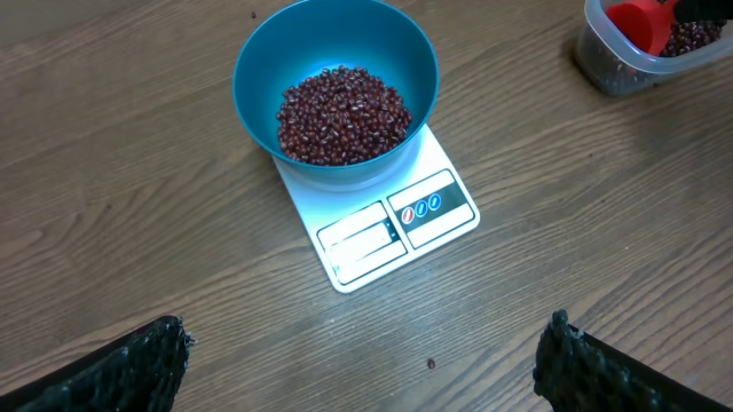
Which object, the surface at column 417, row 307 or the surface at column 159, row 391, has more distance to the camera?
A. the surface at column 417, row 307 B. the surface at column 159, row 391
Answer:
A.
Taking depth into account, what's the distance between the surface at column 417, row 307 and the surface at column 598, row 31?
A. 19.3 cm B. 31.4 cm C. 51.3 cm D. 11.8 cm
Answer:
B.
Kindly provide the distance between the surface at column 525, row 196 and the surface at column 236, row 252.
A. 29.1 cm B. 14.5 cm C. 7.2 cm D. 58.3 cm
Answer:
A.
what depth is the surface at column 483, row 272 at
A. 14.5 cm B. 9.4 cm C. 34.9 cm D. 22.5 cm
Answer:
C.
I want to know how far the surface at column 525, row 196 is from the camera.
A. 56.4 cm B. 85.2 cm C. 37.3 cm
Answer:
C.
